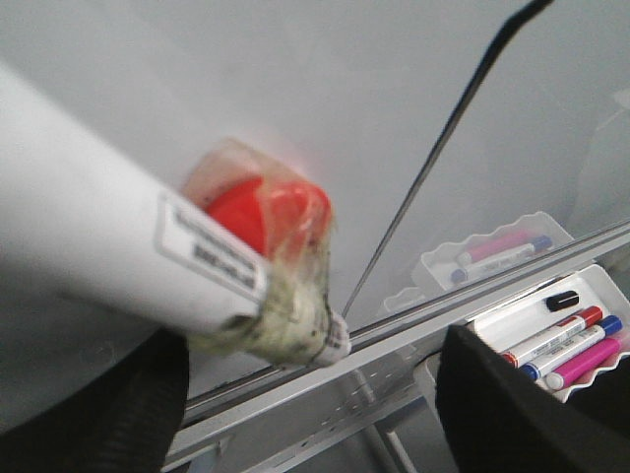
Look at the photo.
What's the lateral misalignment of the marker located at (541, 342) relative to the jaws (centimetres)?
right: 21.1 cm
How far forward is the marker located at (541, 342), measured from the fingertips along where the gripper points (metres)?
0.279 m
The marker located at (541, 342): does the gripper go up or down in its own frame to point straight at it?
down
